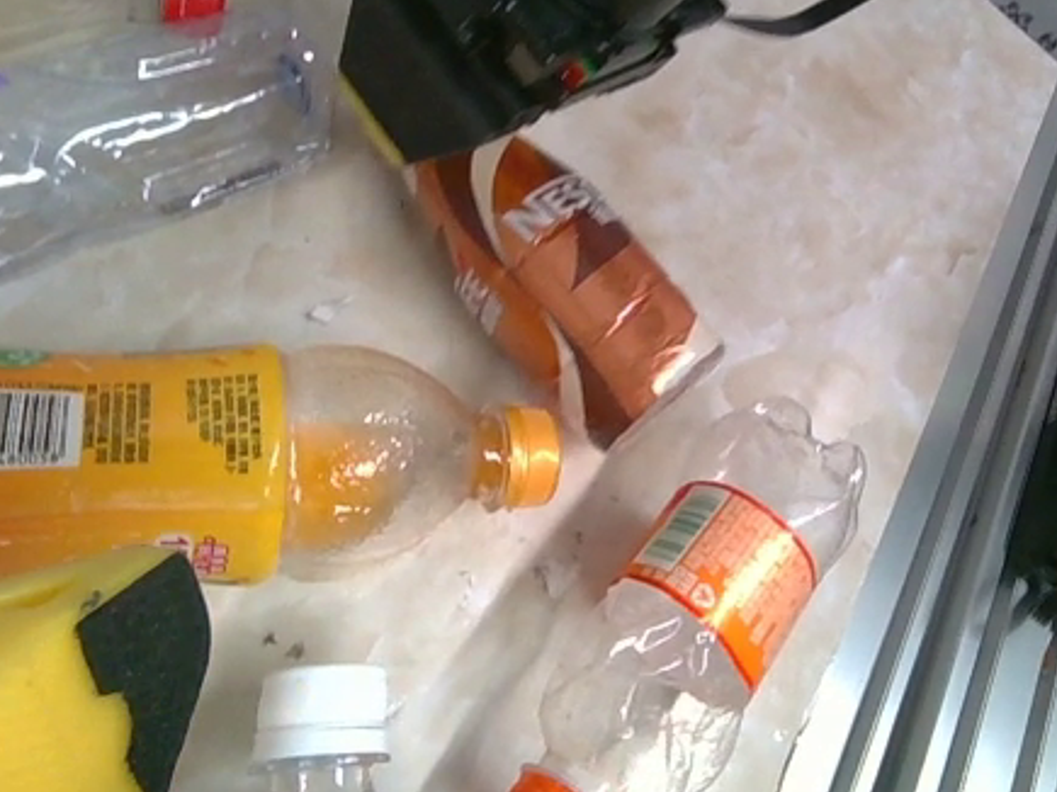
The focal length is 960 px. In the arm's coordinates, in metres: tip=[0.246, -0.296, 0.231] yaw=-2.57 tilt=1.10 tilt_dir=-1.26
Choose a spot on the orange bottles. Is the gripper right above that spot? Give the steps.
Orange bottles: at (154, 453)
Spot straight below the gripper: (342, 758)
Gap right in the picture ~ -0.057 m
Gap up in the picture ~ 0.058 m
Picture right, in the arm's axes = (cos(yaw), sin(yaw)) = (cos(-2.57), sin(-2.57)) = (-0.841, -0.541)
Picture up, in the arm's axes = (-sin(yaw), cos(yaw)) = (0.541, -0.841)
Move = gap right * picture right + gap up * picture up = -0.057 * (-0.841, -0.541) + 0.058 * (0.541, -0.841) = (0.079, -0.018) m
Target = tip + move = (0.246, -0.296) + (0.079, -0.018) = (0.325, -0.314) m
Length of the move = sqrt(0.079**2 + (-0.018)**2) = 0.081 m
Lined up (within 0.02 m)? 0.081 >= 0.02, so no
